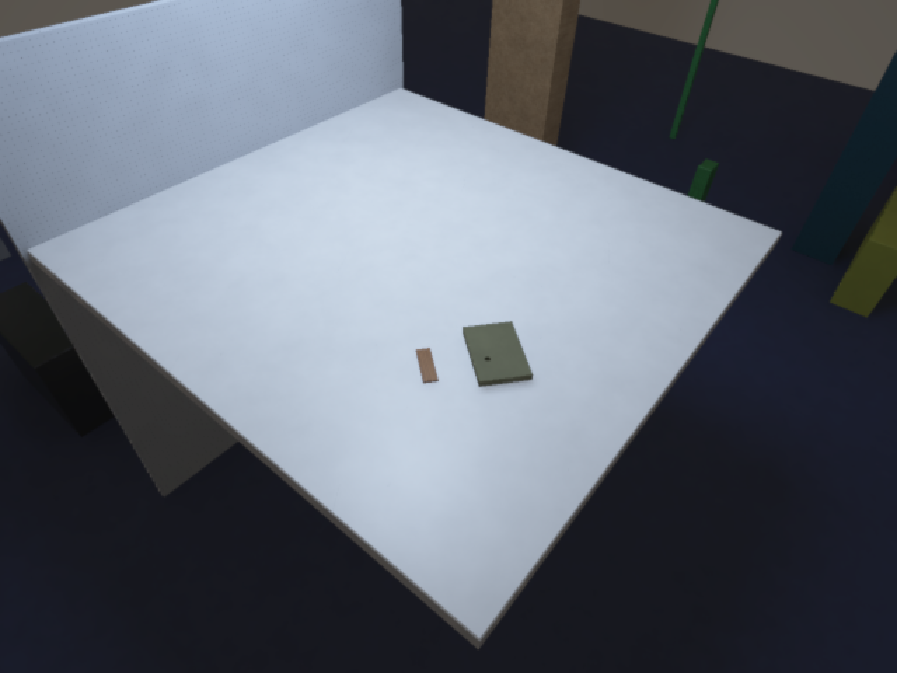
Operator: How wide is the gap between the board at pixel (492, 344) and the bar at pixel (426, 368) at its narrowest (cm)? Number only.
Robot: 6
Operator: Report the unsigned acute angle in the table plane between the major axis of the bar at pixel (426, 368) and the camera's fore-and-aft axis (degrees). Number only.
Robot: 13
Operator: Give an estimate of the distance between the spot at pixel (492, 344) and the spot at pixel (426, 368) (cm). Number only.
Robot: 12
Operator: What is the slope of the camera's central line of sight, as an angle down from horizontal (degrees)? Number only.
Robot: 45
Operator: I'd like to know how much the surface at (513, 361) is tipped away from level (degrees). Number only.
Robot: 0
